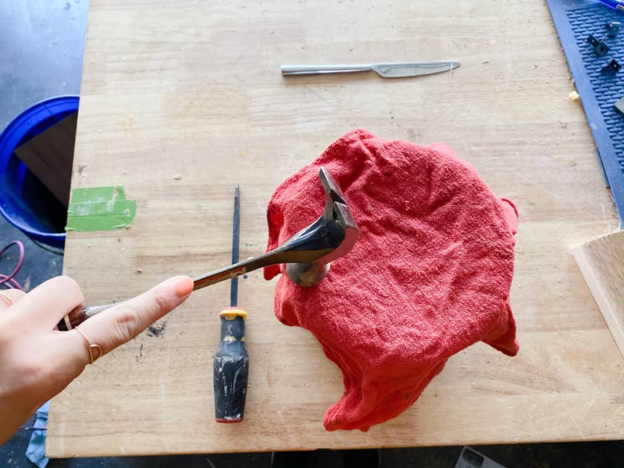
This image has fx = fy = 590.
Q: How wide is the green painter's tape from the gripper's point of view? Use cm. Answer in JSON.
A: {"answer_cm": 6.2}
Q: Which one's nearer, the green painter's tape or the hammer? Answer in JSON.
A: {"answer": "hammer"}
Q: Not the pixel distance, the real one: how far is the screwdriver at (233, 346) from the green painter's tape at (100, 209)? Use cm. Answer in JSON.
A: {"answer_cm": 28.0}
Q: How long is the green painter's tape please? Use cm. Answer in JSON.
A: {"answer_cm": 9.8}
